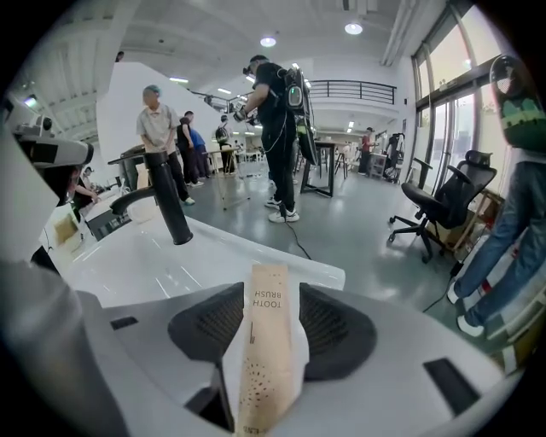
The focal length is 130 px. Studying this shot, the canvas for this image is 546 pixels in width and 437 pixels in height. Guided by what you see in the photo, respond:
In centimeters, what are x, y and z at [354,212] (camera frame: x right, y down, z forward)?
(96.4, -12.9, 136.7)

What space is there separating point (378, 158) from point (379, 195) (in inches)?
86.55

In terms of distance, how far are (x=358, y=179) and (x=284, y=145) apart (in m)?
2.96

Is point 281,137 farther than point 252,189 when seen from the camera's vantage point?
No

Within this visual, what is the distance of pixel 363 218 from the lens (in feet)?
4.09

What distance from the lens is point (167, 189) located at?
180 millimetres

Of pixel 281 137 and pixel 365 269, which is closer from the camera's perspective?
pixel 365 269

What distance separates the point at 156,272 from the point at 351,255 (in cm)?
101.2

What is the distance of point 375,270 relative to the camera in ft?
2.26

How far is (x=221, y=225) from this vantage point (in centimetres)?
118.2

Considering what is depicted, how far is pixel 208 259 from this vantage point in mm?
205

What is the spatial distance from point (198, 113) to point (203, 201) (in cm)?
347.0

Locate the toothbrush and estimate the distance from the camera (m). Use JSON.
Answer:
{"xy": [264, 342], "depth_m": 0.092}

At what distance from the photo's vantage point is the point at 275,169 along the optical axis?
1057 mm

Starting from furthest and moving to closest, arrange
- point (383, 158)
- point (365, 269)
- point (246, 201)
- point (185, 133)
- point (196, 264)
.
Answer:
point (383, 158) > point (185, 133) > point (246, 201) > point (365, 269) > point (196, 264)

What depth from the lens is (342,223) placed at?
3.832ft

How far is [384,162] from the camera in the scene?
2856 millimetres

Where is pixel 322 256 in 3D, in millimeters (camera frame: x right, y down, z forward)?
(342, 227, 829)
